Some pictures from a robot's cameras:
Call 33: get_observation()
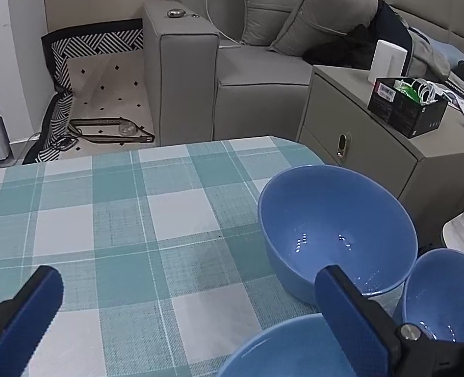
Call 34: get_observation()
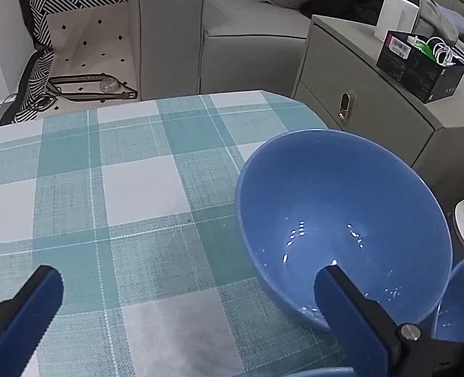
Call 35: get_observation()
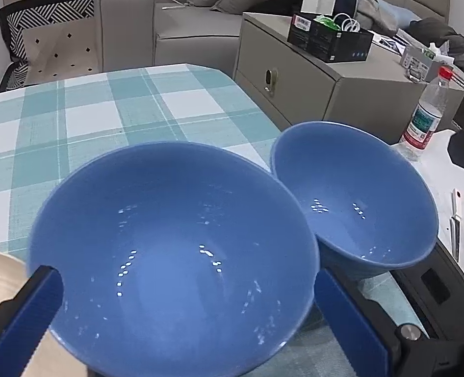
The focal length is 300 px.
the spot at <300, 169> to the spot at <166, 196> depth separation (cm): 7
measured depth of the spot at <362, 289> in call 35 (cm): 27
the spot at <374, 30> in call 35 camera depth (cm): 120
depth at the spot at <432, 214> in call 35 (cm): 23
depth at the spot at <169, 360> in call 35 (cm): 16
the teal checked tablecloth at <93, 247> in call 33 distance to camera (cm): 32
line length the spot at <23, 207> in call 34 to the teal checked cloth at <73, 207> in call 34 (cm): 6
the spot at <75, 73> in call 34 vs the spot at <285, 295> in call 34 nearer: spot at <285, 295> in call 34
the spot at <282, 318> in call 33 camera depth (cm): 28
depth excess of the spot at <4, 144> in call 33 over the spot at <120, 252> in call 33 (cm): 68
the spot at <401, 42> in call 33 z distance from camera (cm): 108
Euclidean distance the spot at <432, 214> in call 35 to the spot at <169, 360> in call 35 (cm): 25
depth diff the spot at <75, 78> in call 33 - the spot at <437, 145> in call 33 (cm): 90
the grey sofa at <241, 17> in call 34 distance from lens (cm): 91
